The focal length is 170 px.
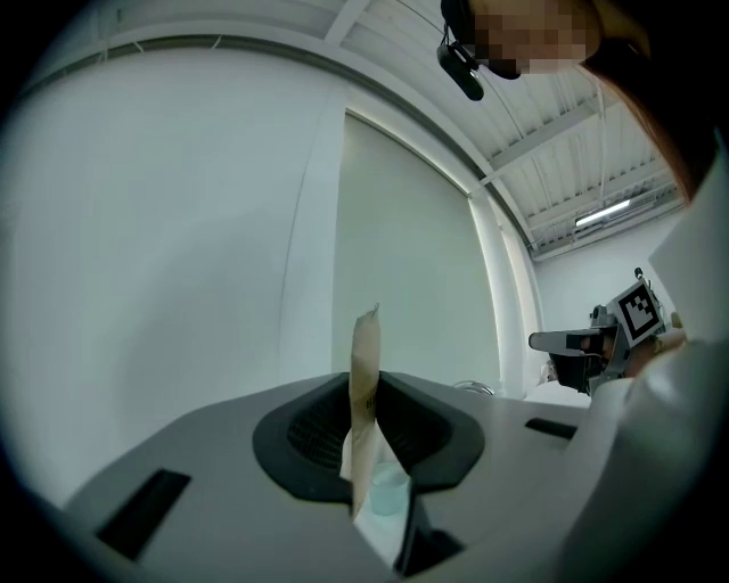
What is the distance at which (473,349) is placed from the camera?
3.075 ft

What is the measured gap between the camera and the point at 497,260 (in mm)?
1429

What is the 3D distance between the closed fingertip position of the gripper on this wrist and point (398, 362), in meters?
0.551

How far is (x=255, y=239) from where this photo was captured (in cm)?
29.7

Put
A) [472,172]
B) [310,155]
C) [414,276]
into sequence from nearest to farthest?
[310,155] → [414,276] → [472,172]

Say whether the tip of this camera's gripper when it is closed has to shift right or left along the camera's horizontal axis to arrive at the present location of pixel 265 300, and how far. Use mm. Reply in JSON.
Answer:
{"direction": "left", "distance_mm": 187}

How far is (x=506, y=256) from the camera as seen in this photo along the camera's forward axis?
1428mm

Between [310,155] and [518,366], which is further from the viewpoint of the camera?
[518,366]

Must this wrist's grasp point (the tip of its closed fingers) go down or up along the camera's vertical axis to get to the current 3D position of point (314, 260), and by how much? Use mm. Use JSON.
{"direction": "up", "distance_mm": 116}

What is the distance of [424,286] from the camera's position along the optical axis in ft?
2.610

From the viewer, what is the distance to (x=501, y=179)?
1689mm

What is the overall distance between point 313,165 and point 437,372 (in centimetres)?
92.3

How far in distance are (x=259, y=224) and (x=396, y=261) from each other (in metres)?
0.557

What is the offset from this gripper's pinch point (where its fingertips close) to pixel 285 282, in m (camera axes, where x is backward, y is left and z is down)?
(-0.200, 0.160, -0.067)

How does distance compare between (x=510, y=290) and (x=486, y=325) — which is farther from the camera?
(x=510, y=290)

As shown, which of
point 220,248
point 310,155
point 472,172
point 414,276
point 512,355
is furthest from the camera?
point 472,172

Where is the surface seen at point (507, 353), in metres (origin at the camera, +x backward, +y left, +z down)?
(-1.206, -1.248, 0.559)

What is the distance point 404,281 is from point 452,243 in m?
0.648

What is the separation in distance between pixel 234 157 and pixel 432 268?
0.912 m

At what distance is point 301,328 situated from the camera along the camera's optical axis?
0.305 metres

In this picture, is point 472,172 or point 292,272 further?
point 472,172

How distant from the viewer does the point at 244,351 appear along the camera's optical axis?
246 millimetres

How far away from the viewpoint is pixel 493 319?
1.253m

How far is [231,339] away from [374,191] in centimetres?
83.5

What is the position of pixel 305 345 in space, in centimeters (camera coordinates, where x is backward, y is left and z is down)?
(-30.1, 11.0, 10.3)

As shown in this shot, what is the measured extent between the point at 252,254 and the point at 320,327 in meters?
0.192

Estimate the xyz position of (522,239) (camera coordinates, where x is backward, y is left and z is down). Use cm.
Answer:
(-241.8, -285.4, -91.8)
